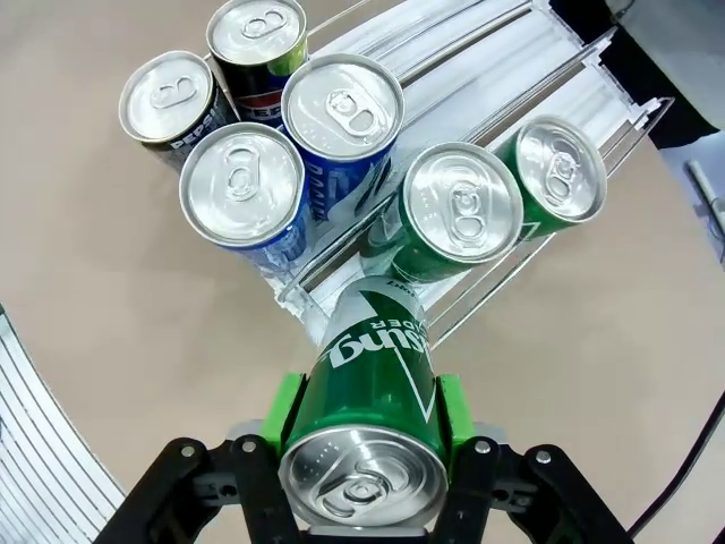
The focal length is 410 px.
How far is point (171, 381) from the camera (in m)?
0.285
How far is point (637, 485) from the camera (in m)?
0.310
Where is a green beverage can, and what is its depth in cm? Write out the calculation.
Position in the image: (372, 380)
Edge pixels: (302, 398), (437, 404)
Size in pixels = sqrt((437 - 302)^2 + (404 - 398)^2) = 135 px
Real size ≈ 4.1 cm
Distance from the camera = focal length * real size / size in pixels = 410 * 4.1 / 135 = 12.5 cm
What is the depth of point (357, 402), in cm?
10.5
